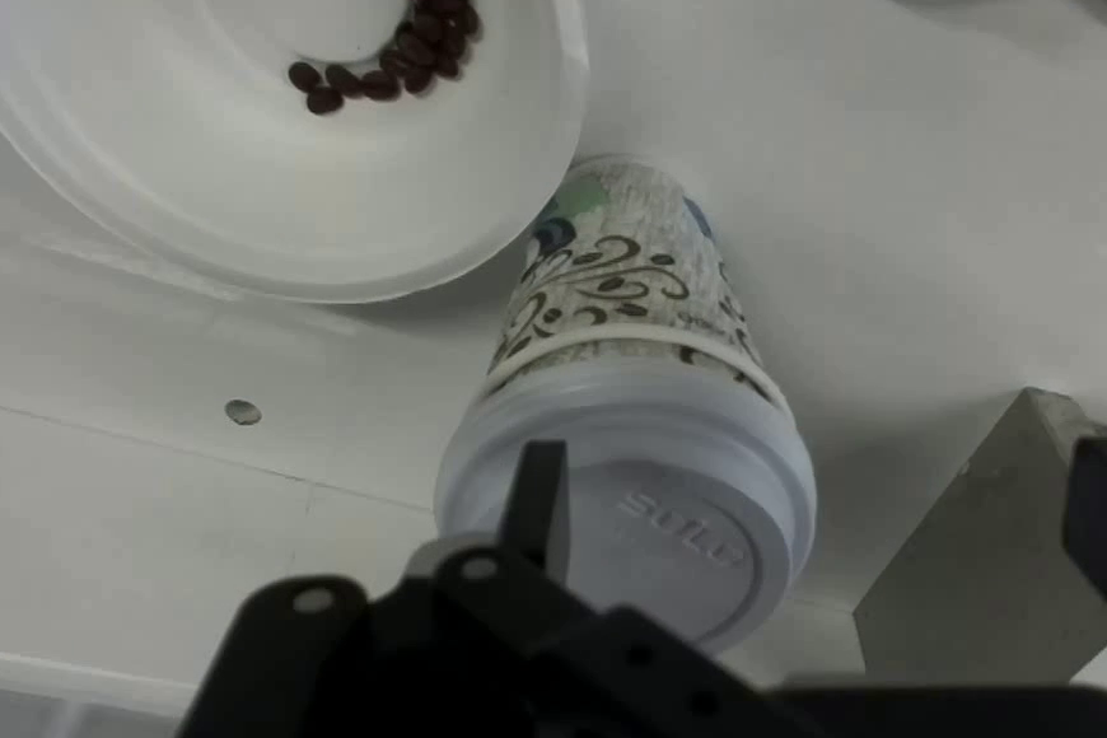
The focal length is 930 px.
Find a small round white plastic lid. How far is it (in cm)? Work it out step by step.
Position in the image: (689, 461)
Edges: (466, 419), (810, 549)
Span in the image = √((810 - 466)² + (549 - 419)²) = 368 px
Physical span ≈ 8.2 cm
Depth = focal length · physical span / span in the image = 930 · 8.2 / 368 = 20.7 cm
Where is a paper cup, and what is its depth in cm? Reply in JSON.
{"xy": [626, 374], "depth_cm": 19.5}
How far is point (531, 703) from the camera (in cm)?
9.7
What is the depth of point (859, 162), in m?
0.32
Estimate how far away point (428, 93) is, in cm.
29.0
